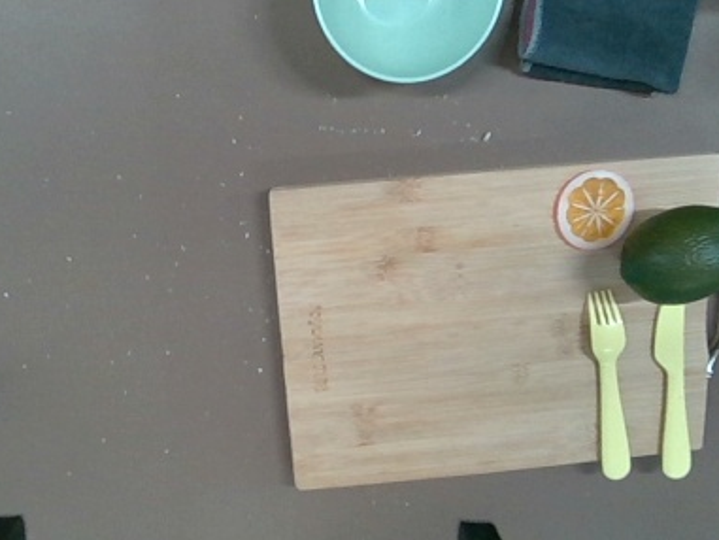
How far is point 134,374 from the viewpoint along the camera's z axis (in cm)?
54.5

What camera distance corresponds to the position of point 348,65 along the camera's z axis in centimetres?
51.0

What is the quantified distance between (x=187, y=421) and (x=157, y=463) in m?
0.044

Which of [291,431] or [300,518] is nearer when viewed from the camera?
[291,431]

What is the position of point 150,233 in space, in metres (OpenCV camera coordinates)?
(-0.152, -0.027, 0.520)

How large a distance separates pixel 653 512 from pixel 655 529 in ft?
0.054

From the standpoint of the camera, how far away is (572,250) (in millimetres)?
549

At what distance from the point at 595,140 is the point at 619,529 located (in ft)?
1.072

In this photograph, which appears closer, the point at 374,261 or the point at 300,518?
the point at 374,261

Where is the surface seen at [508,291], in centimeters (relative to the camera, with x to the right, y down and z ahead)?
(10.9, 1.6, 55.2)

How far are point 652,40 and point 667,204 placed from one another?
4.60 inches

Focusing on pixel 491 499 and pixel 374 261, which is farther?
pixel 491 499

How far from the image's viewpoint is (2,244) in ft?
1.666

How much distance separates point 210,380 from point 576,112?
0.335 meters

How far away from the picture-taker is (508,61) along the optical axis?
1.717ft

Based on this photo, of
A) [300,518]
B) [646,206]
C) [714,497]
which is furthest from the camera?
[714,497]

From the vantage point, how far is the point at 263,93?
507mm

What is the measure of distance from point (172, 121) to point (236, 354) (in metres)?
0.178

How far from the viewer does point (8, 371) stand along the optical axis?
531 mm

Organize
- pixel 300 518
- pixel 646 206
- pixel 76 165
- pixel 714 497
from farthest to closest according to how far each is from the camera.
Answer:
pixel 714 497
pixel 300 518
pixel 646 206
pixel 76 165

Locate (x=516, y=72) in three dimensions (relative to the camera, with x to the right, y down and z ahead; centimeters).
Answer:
(10.9, -13.9, 52.6)

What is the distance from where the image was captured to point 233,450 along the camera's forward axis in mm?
570

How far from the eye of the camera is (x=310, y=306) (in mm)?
535
